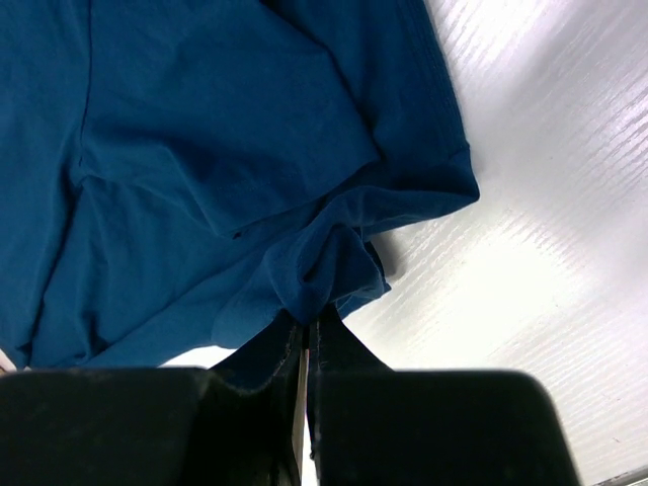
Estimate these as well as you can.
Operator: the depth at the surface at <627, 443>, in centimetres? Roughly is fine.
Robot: 21 centimetres.
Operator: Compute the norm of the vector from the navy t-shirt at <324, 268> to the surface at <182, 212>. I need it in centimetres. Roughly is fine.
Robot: 16 centimetres.
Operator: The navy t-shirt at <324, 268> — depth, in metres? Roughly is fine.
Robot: 0.14 metres.
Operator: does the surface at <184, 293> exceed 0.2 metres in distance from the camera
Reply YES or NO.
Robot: YES.
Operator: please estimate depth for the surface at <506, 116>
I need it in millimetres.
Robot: 172 millimetres.
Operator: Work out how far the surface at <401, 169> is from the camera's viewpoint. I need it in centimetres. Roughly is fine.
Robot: 19 centimetres.
